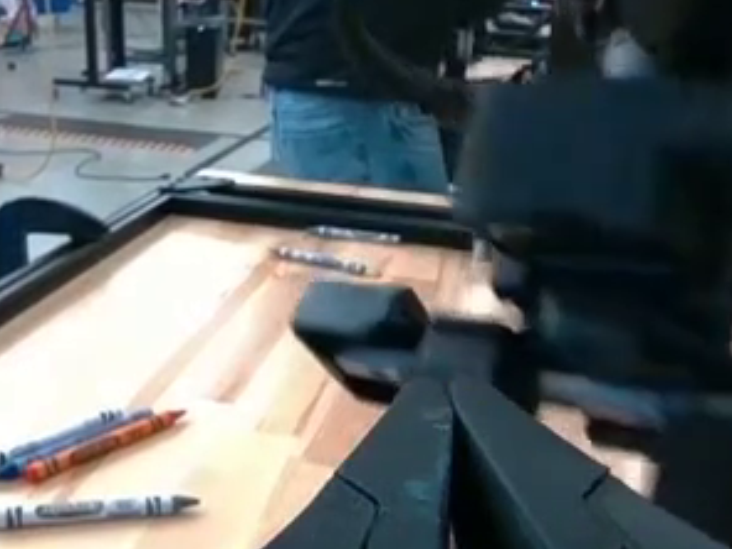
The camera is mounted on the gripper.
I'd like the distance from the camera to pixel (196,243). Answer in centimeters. 73.9
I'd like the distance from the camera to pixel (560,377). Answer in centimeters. 20.7
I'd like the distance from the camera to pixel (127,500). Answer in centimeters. 37.7
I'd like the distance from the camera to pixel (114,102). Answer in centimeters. 558.7
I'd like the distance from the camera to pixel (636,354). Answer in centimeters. 19.3
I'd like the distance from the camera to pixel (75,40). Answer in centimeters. 565.3
